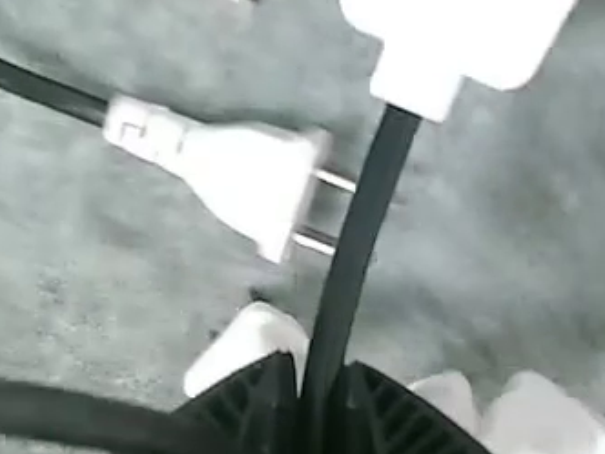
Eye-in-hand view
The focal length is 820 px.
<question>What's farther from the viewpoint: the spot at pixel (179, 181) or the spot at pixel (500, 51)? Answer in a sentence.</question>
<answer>That's the spot at pixel (179, 181).</answer>
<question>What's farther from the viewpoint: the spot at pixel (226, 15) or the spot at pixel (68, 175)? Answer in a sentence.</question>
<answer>That's the spot at pixel (68, 175).</answer>
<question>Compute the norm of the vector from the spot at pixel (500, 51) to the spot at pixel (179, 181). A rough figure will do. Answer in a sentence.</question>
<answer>That's roughly 3 inches.</answer>
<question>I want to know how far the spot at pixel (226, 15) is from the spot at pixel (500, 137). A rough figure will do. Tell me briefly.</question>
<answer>2 inches</answer>
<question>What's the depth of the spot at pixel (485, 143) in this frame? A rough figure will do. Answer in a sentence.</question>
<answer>I'd say 6 inches.</answer>
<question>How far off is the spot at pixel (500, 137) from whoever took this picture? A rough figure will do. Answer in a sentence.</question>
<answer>The spot at pixel (500, 137) sits about 6 inches away.</answer>
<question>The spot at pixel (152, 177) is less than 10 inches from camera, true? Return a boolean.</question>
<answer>true</answer>
